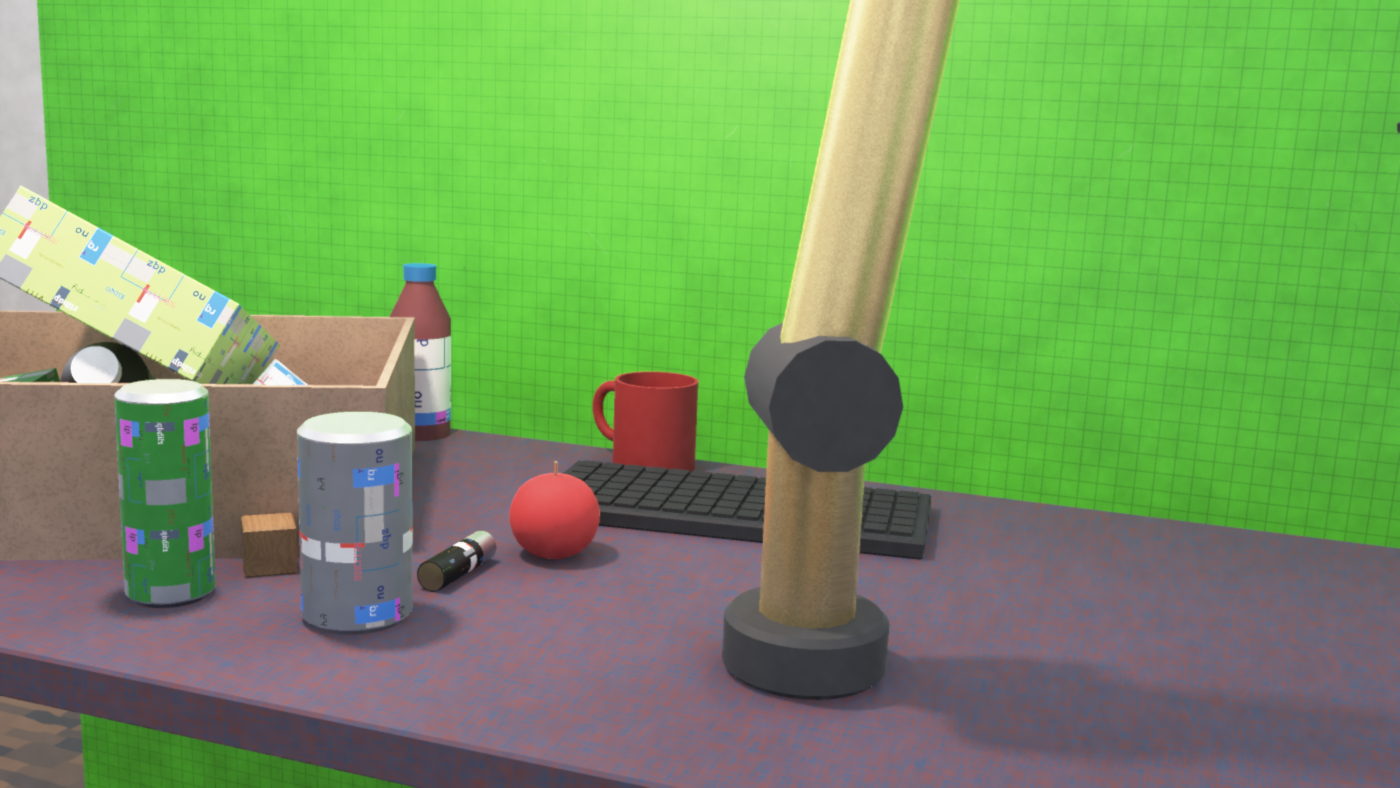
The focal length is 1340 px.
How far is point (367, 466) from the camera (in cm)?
76.9
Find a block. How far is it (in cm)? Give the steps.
Position in the image: (269, 545)
Edge pixels: (267, 514), (271, 575)
Size in the image = √((271 - 267)² + (575 - 514)²) = 61 px
True size ≈ 4.0 cm
Distance = focal length · true size / size in the image = 1340 · 4.0 / 61 = 87.9 cm
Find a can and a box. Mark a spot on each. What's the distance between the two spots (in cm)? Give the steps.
Can: at (355, 521), depth ≈ 77.3 cm
Box: at (129, 295), depth ≈ 91.1 cm
Offset in the image plane ≈ 23.6 cm
Depth offset = 91.1 - 77.3 = 13.8 cm
Distance = √(offset in the image plane² + depth offset²) = √(23.6² + 13.8²) = 27.3 cm
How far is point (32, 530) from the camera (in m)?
0.888
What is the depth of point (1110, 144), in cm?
124.6
